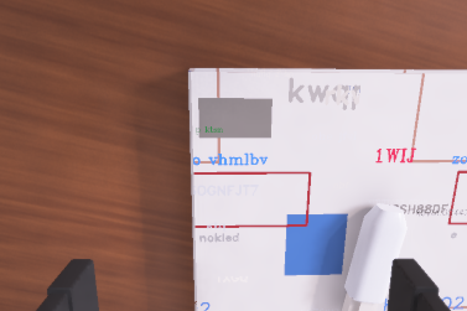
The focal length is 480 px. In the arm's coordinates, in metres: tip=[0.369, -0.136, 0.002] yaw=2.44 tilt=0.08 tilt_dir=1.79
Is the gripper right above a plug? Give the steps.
Plug: at (372, 265)
Going straight down, the gripper lands at: (235, 231)
Gap right in the image ≈ 0.052 m
Gap up in the image ≈ -0.010 m
Image right, in the arm's axes = (cos(yaw), sin(yaw)) = (cos(2.44), sin(2.44)) = (-0.764, 0.645)
Image up, in the arm's axes = (-sin(yaw), cos(yaw)) = (-0.645, -0.764)
Move = gap right × image right + gap up × image up = 0.052 × (-0.764, 0.645) + (-0.010) × (-0.645, -0.764) = (-0.033, 0.041) m
Goal = tip + move = (0.369, -0.136) + (-0.033, 0.041) = (0.336, -0.095) m
Length of the move = √((-0.033)² + 0.041²) = 0.053 m
Lined up (within 0.02 m)? 0.053 ≥ 0.02, so no
